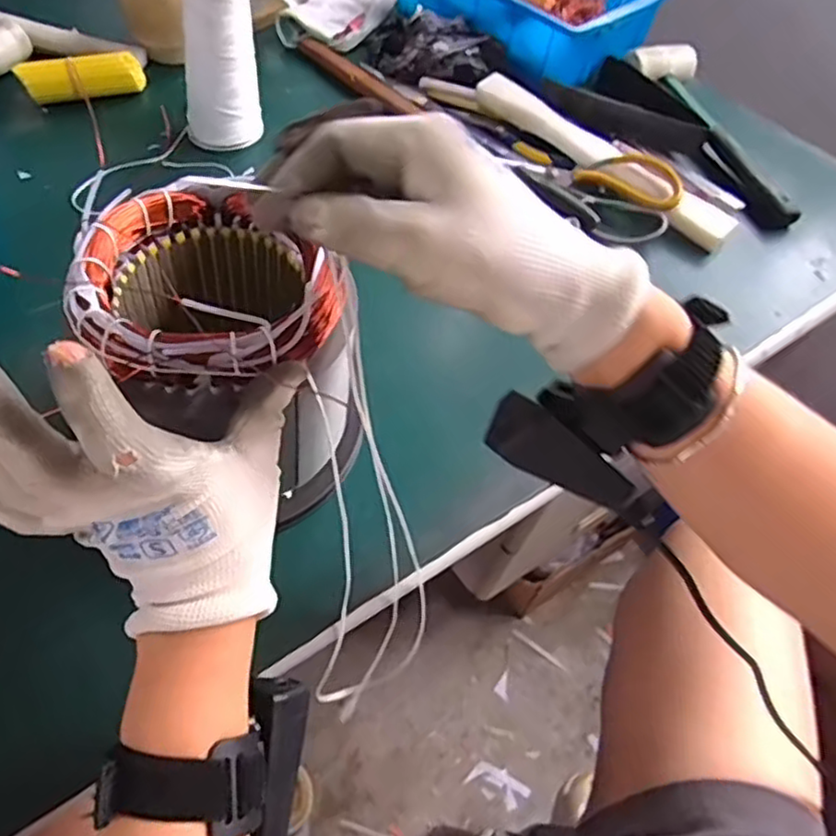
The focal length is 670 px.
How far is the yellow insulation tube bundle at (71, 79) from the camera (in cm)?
72.5
